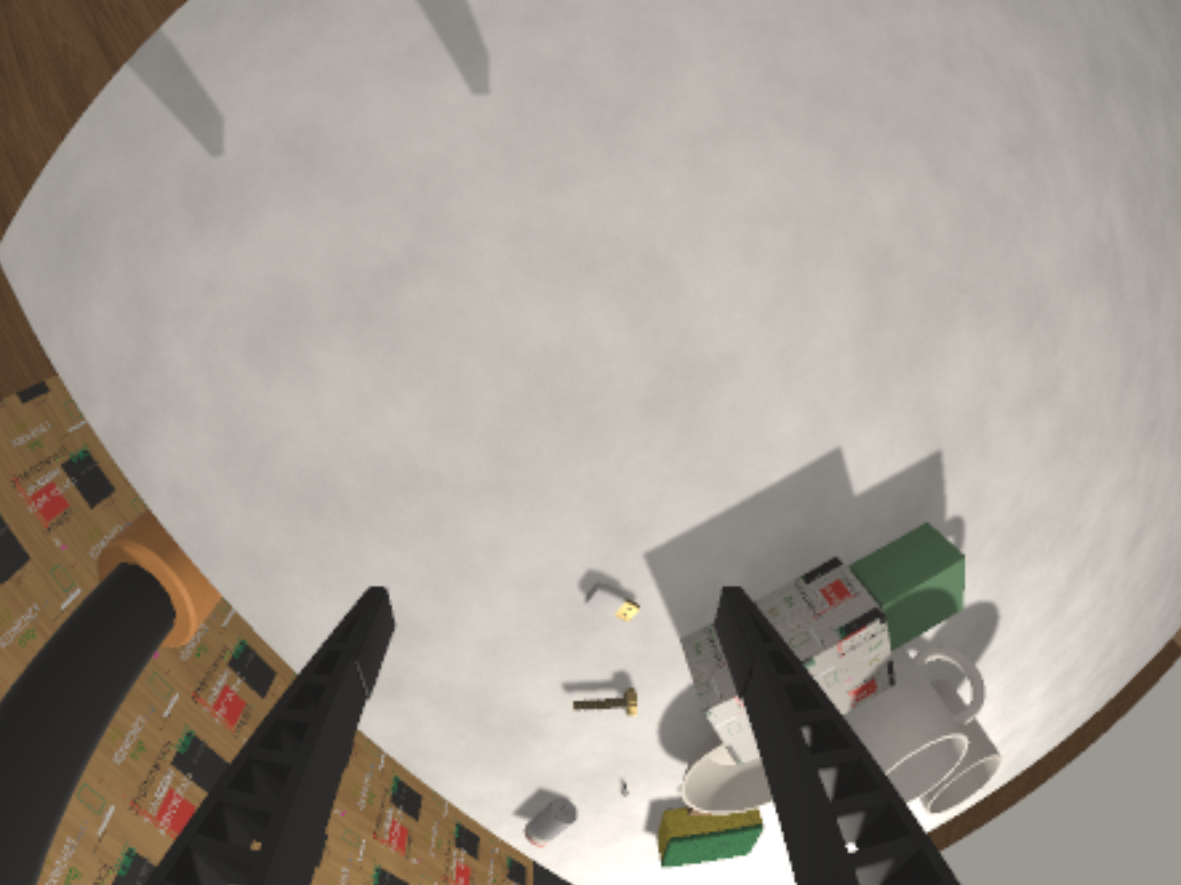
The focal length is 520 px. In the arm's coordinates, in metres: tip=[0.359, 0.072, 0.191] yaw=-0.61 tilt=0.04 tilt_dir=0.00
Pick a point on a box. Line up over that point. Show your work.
Box: at (817, 633)
Spot straight below the gripper: (546, 456)
Error right in the image ~ 0.149 m
Error up in the image ~ -0.085 m
Image right, in the arm's axes = (cos(yaw), sin(yaw)) = (cos(-0.61), sin(-0.61)) = (0.820, -0.573)
Image up, in the arm's axes = (-sin(yaw), cos(yaw)) = (0.573, 0.820)
Move = error right * image right + error up * image up = 0.149 * (0.820, -0.573) + (-0.085) * (0.573, 0.820) = (0.073, -0.155) m
Target = tip + move = (0.359, 0.072) + (0.073, -0.155) = (0.432, -0.083) m
Distance to move = sqrt(0.073**2 + (-0.155)**2) = 0.171 m
Lined up already (within 0.02 m)? 0.171 >= 0.02, so no
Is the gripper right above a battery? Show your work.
Battery: at (550, 822)
Spot straight below the gripper: (546, 456)
Error right in the image ~ -0.001 m
Error up in the image ~ -0.312 m
Image right, in the arm's axes = (cos(yaw), sin(yaw)) = (cos(-0.61), sin(-0.61)) = (0.820, -0.573)
Image up, in the arm's axes = (-sin(yaw), cos(yaw)) = (0.573, 0.820)
Move = error right * image right + error up * image up = -0.001 * (0.820, -0.573) + (-0.312) * (0.573, 0.820) = (-0.180, -0.255) m
Target = tip + move = (0.359, 0.072) + (-0.180, -0.255) = (0.179, -0.183) m
Distance to move = sqrt((-0.180)**2 + (-0.255)**2) = 0.312 m
Lined up (within 0.02 m)? 0.312 >= 0.02, so no
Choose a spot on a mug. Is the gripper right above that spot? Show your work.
Mug: at (918, 723)
Spot straight below the gripper: (546, 456)
Error right in the image ~ 0.225 m
Error up in the image ~ -0.135 m
Image right, in the arm's axes = (cos(yaw), sin(yaw)) = (cos(-0.61), sin(-0.61)) = (0.820, -0.573)
Image up, in the arm's axes = (-sin(yaw), cos(yaw)) = (0.573, 0.820)
Move = error right * image right + error up * image up = 0.225 * (0.820, -0.573) + (-0.135) * (0.573, 0.820) = (0.107, -0.240) m
Target = tip + move = (0.359, 0.072) + (0.107, -0.240) = (0.466, -0.168) m
Distance to move = sqrt(0.107**2 + (-0.240)**2) = 0.263 m
Lined up (within 0.02 m)? 0.263 >= 0.02, so no
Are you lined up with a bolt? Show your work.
Bolt: at (611, 702)
Spot straight below the gripper: (546, 456)
Error right in the image ~ 0.041 m
Error up in the image ~ -0.169 m
Image right, in the arm's axes = (cos(yaw), sin(yaw)) = (cos(-0.61), sin(-0.61)) = (0.820, -0.573)
Image up, in the arm's axes = (-sin(yaw), cos(yaw)) = (0.573, 0.820)
Move = error right * image right + error up * image up = 0.041 * (0.820, -0.573) + (-0.169) * (0.573, 0.820) = (-0.063, -0.162) m
Target = tip + move = (0.359, 0.072) + (-0.063, -0.162) = (0.296, -0.090) m
Distance to move = sqrt((-0.063)**2 + (-0.162)**2) = 0.174 m
Lined up (within 0.02 m)? 0.174 >= 0.02, so no
